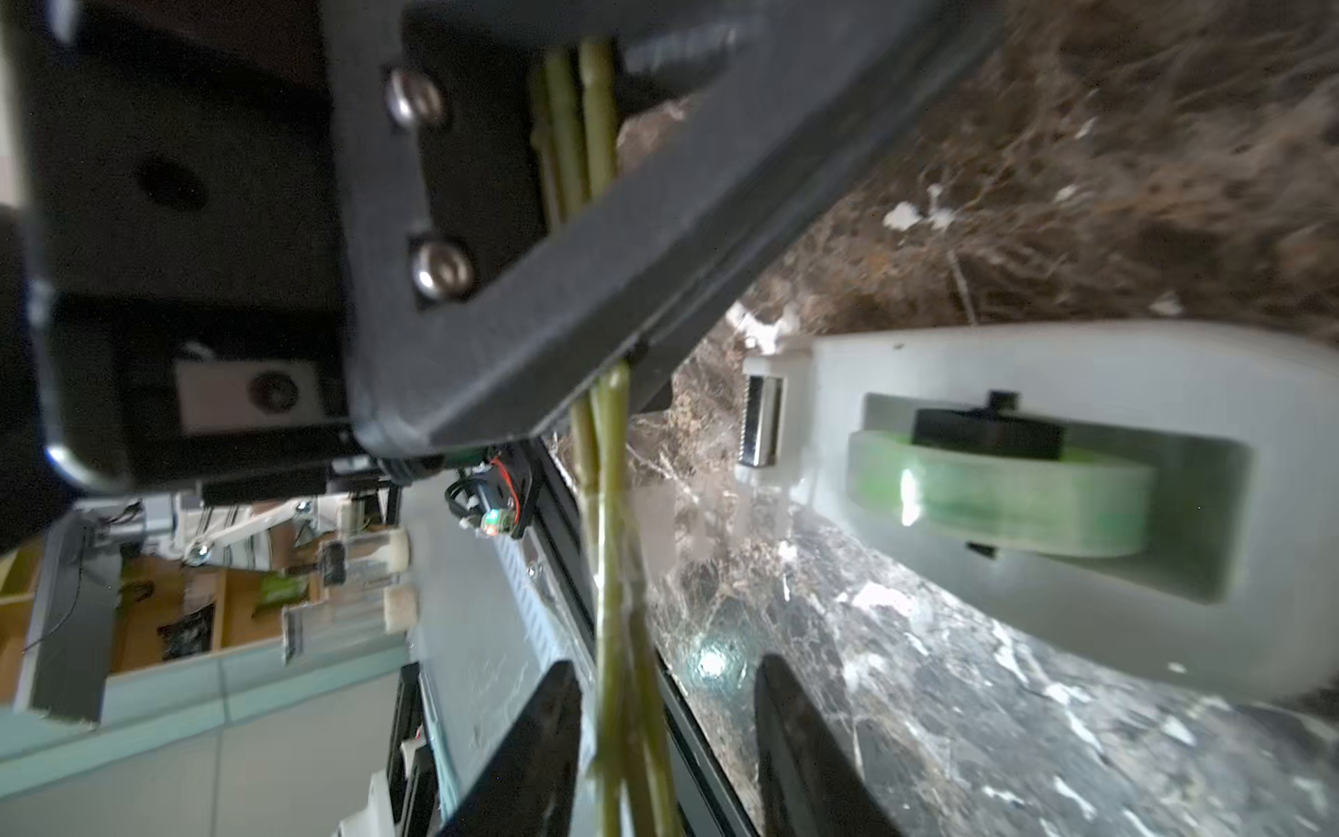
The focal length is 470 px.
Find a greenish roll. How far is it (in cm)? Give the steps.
Position in the image: (1071, 507)
Opposite edges: (994, 545), (1002, 458)
Size in the image = √((1002 - 994)² + (545 - 458)²) = 87 px
Physical size ≈ 1.4 cm
Distance = focal length · physical size / size in the image = 470 · 1.4 / 87 = 7.6 cm
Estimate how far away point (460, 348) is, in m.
0.057
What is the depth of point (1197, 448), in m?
0.072
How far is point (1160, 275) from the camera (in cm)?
10.4
